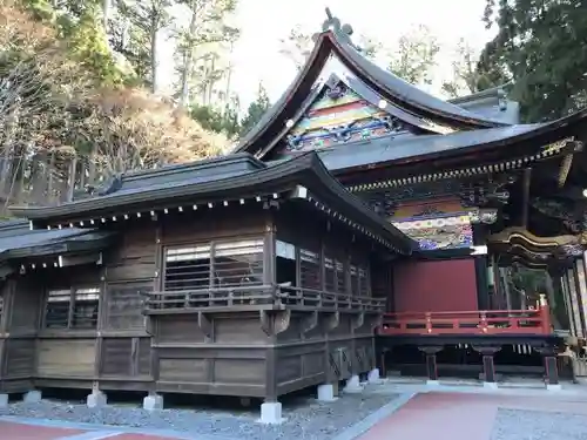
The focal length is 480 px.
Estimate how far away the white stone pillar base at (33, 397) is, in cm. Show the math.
Endpoints: (23, 396), (41, 396)
Real size ≈ 32.5 cm
Apparent size = 41 - 23 = 18 px
Depth = focal length × real size / apparent size = 480 × 32.5 / 18 = 866.7 cm
